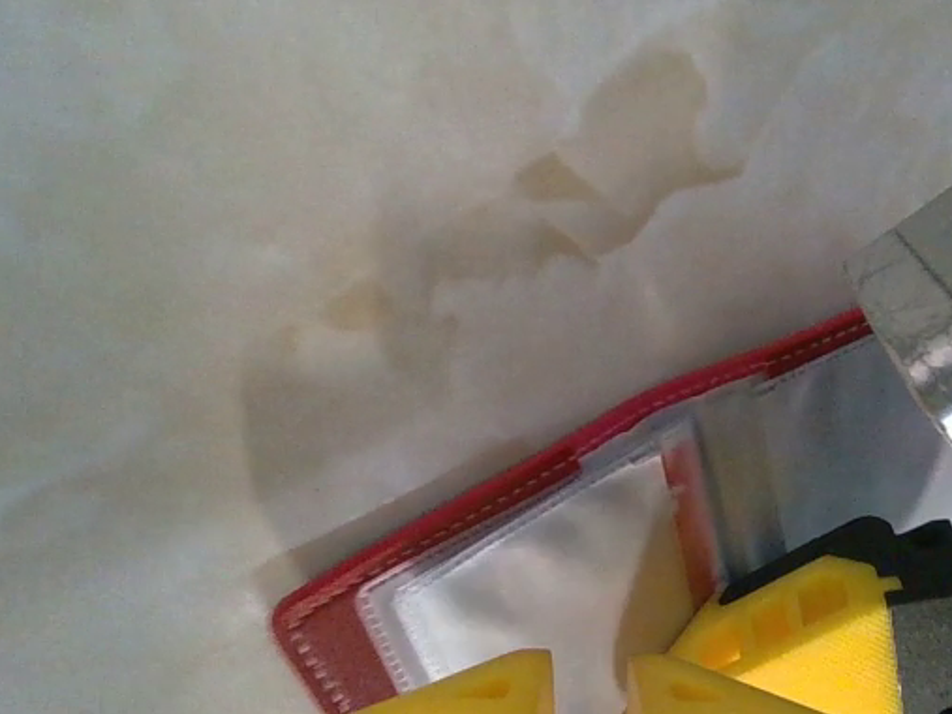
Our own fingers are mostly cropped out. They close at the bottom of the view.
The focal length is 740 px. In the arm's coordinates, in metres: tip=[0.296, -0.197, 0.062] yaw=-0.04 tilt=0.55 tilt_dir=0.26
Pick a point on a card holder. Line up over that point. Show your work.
Card holder: pixel (476, 527)
Going straight down, the gripper lands at: (462, 547)
Offset right in the image ~ 0.003 m
Offset up in the image ~ 0.003 m
Image right, in the arm's axes = (cos(yaw), sin(yaw)) = (cos(-0.04), sin(-0.04)) = (0.999, -0.040)
Image up, in the arm's axes = (-sin(yaw), cos(yaw)) = (0.040, 0.999)
Move = offset right * image right + offset up * image up = 0.003 * (0.999, -0.040) + 0.003 * (0.040, 0.999) = (0.003, 0.003) m
New position = tip + move = (0.296, -0.197) + (0.003, 0.003) = (0.299, -0.194) m
Distance to move = sqrt(0.003**2 + 0.003**2) = 0.004 m
Lined up already (within 0.02 m)? 0.004 < 0.02, so yes
